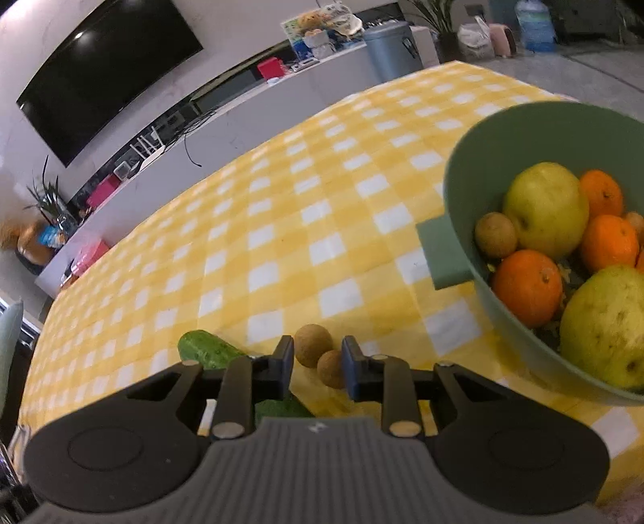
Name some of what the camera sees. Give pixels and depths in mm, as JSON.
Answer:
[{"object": "cucumber", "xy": [207, 354], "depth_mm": 186}, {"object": "green bowl", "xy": [463, 189], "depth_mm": 138}]

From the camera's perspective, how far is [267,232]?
303mm

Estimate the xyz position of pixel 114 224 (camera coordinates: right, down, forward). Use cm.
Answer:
(-131.6, -30.3, 163.1)

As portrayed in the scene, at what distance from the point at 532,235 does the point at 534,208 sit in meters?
0.015

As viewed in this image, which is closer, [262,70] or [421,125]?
[421,125]

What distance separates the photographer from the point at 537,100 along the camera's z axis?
260 millimetres

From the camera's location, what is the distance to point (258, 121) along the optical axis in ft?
4.722

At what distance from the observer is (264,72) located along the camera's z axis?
54.92 inches

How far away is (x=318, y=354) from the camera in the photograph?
0.581ft

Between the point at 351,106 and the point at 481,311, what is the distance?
0.400 metres

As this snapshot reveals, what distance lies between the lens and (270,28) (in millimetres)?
1288

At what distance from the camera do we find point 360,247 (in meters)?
0.236

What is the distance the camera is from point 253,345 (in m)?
0.219

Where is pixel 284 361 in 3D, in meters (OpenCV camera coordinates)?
(-0.012, 0.034, 0.109)

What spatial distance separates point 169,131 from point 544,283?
1.942 m

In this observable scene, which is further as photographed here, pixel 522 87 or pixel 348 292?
pixel 522 87

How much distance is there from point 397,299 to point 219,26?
5.949ft

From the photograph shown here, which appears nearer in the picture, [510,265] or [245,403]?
[245,403]
